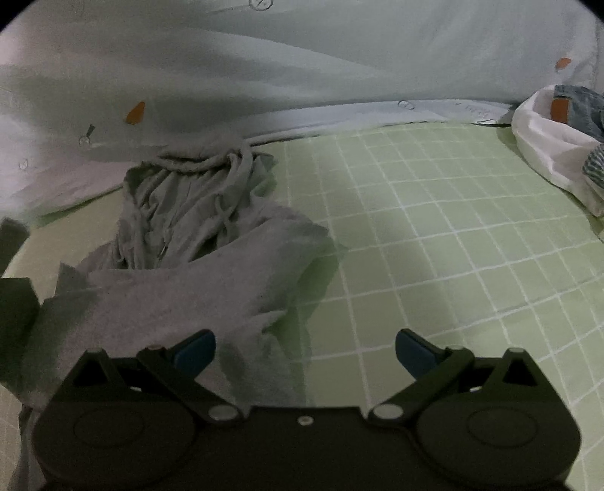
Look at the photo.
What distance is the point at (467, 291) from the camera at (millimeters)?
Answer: approximately 197 mm
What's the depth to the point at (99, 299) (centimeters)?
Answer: approximately 22.0 cm
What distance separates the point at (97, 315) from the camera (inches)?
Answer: approximately 8.2 in
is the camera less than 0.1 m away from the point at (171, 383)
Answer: yes
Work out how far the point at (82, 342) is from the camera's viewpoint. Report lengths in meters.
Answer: approximately 0.189 m
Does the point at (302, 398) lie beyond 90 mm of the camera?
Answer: yes
